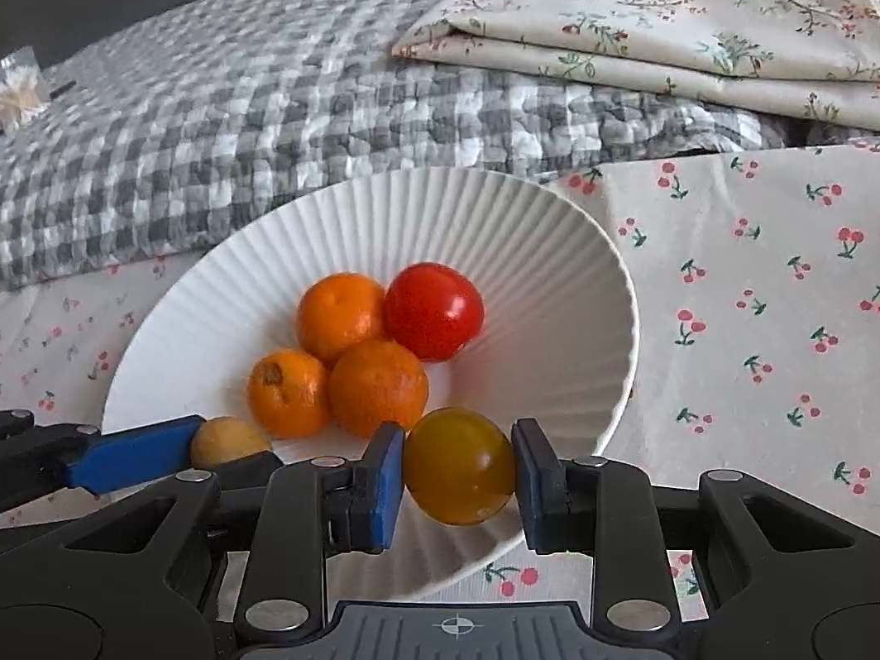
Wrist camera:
(1) What's the straight distance from the red fruit @ x=432, y=306 over to the white plate @ x=552, y=355? Tell me briefly.
Solution: As the crow flies, the red fruit @ x=432, y=306 to the white plate @ x=552, y=355 is 1.9 inches.
(2) Does the red fruit @ x=432, y=306 measure wider than 1 inch across? Write 1 for yes and 0 for no.
Solution: 1
(3) Estimate how far from the lens the pale yellow fruit @ x=221, y=440 is. Tell me briefly.
Solution: Seen from the camera, the pale yellow fruit @ x=221, y=440 lies at a depth of 7.4 inches.
